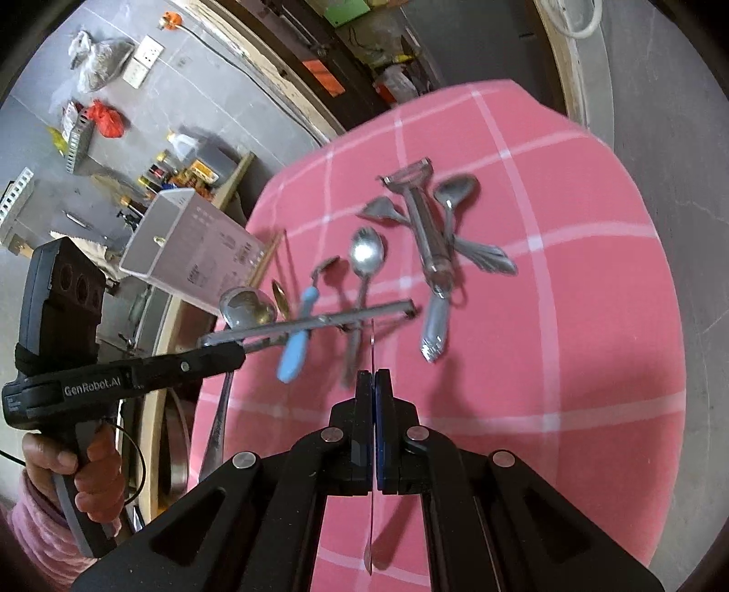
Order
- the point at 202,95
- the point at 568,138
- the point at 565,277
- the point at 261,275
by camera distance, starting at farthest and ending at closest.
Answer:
the point at 202,95 → the point at 261,275 → the point at 568,138 → the point at 565,277

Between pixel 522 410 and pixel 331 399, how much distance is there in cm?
13.3

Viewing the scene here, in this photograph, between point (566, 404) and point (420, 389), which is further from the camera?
point (420, 389)

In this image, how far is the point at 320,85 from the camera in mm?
627

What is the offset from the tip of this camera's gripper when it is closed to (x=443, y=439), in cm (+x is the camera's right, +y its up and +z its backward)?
(2.2, -0.4, 5.3)

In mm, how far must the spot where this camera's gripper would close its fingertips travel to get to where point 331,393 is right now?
83

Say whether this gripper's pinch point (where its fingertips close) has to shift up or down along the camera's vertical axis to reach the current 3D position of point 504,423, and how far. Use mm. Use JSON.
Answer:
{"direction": "down", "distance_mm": 25}

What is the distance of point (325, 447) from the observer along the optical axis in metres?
0.072

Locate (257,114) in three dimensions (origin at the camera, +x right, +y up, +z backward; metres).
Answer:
(-0.301, 0.531, -0.595)

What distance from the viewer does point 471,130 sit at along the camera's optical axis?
0.725 ft

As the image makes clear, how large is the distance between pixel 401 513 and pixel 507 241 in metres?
0.186

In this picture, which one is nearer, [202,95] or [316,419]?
[316,419]

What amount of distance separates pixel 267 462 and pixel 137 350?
90.3 centimetres

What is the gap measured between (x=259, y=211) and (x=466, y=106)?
0.342 meters

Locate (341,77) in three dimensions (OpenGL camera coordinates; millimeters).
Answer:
(-126, 1167, -1062)

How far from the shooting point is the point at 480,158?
20.9cm

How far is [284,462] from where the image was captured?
0.070m

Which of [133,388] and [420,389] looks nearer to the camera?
[133,388]

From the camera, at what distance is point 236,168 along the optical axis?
70.4 centimetres

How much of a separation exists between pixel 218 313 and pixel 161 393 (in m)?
0.303

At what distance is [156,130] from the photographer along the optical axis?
56.8 cm

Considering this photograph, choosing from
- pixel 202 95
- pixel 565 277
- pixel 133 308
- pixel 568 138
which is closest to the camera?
pixel 565 277

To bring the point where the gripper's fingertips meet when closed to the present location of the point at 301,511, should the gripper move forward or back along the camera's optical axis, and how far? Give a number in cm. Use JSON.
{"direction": "back", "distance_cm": 8.0}

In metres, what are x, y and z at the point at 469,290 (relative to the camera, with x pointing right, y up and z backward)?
(0.065, 0.010, -0.169)

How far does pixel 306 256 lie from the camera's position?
300mm

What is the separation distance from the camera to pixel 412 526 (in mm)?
130

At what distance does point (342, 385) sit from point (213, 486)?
5.96 inches
